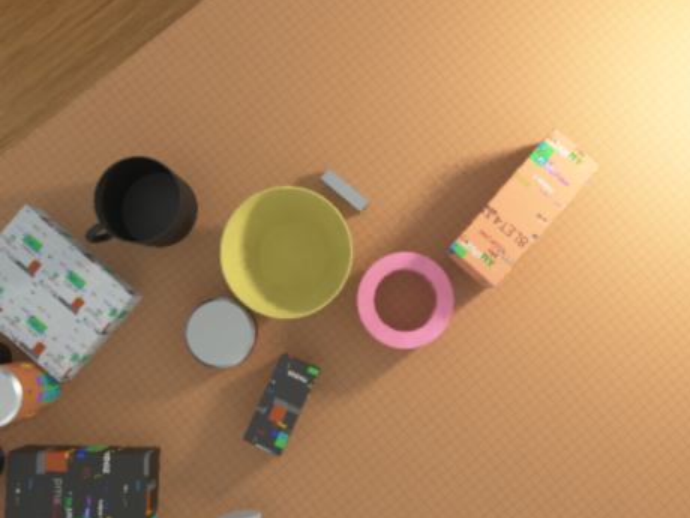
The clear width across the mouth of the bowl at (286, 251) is 149 mm.
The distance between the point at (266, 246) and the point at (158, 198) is 148 mm.
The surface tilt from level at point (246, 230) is 64 degrees.
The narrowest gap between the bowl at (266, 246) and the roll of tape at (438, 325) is 23 mm.
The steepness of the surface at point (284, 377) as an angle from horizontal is 0 degrees.
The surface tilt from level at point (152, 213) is 0 degrees.
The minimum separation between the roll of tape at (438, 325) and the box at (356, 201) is 64 mm.
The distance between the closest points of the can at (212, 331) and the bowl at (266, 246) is 22 mm.
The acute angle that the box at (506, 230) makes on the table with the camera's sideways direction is 49 degrees.
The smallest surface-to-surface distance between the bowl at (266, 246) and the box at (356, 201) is 37 mm.
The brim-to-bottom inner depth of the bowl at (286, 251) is 75 mm.
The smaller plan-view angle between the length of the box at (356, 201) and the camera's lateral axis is 40 degrees.
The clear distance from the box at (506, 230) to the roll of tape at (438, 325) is 21 mm.
